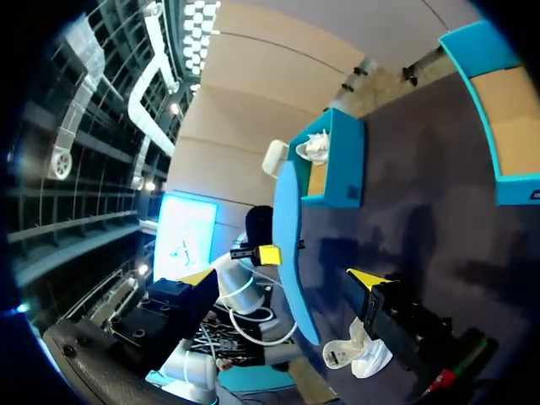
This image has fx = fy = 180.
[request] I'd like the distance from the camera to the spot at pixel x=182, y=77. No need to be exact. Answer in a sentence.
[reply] The spot at pixel x=182, y=77 has a depth from the camera of 3.7m.
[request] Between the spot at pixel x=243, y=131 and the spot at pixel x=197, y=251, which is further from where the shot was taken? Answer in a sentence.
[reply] When the spot at pixel x=197, y=251 and the spot at pixel x=243, y=131 are compared by camera distance, the farther is the spot at pixel x=243, y=131.
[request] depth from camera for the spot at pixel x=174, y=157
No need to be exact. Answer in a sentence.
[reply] The spot at pixel x=174, y=157 appears at a camera distance of 1.8m.
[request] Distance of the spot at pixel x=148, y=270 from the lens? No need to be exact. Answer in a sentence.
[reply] The distance from the camera to the spot at pixel x=148, y=270 is 4.4m.
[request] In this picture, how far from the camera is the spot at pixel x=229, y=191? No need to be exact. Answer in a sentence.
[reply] The distance between the lens and the spot at pixel x=229, y=191 is 2.0m.
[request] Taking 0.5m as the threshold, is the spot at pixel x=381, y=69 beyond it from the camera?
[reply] Yep
